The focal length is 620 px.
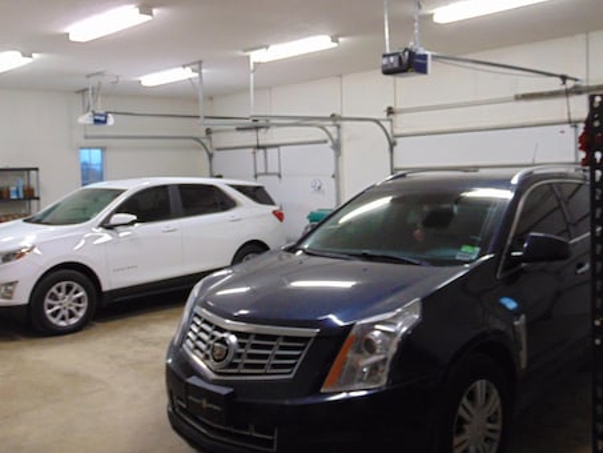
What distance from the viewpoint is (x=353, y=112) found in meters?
9.53

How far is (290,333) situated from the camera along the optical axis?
2.57 m

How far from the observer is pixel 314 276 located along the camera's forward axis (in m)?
3.06

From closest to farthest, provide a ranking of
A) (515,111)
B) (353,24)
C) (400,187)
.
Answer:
(400,187), (353,24), (515,111)

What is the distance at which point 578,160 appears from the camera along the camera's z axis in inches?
279

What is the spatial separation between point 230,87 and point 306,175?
2.12 metres

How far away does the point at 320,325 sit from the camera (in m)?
2.55

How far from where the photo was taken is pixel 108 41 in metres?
6.59

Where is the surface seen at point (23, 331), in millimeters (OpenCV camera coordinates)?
(-2807, 1054, 6154)

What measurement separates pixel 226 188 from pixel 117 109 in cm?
455

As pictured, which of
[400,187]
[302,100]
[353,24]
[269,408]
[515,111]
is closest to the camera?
[269,408]

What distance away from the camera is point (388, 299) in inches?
105

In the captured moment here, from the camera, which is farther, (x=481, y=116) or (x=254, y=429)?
(x=481, y=116)

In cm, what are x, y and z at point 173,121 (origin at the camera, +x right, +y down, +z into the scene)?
(-245, -200, 1169)

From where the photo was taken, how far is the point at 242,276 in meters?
3.27

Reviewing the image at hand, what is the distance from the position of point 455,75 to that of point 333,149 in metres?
2.36

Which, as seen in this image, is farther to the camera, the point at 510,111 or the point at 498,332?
the point at 510,111

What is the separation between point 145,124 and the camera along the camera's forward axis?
11.3 metres

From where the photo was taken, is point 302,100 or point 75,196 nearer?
point 75,196

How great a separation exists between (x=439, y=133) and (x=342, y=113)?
1869 millimetres

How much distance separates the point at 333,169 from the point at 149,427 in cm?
657

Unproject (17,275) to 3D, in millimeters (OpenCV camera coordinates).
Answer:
(-2647, 453, 5680)

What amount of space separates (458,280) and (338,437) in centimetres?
92
